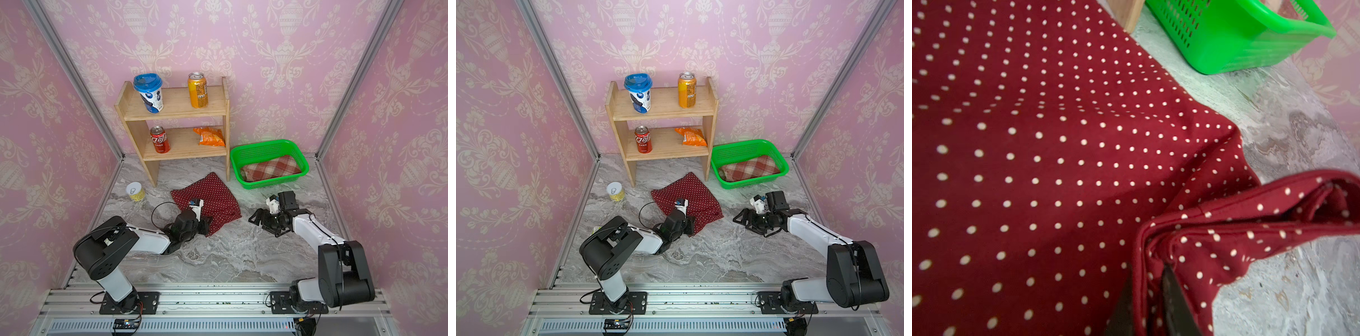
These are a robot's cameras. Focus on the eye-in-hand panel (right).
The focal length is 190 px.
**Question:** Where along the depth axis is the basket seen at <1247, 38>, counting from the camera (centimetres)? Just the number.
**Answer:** 20.0

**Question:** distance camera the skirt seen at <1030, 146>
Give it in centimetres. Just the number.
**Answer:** 11.1

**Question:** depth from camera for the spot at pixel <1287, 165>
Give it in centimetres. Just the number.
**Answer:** 25.1

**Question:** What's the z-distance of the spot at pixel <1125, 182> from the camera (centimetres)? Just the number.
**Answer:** 13.1

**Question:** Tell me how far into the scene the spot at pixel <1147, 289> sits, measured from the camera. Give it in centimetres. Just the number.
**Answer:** 8.1

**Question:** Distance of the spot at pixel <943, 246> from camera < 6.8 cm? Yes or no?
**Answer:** No

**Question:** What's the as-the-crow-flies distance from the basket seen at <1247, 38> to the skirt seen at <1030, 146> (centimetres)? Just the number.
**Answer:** 24.0

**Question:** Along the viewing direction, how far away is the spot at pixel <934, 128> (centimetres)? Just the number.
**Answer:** 10.0

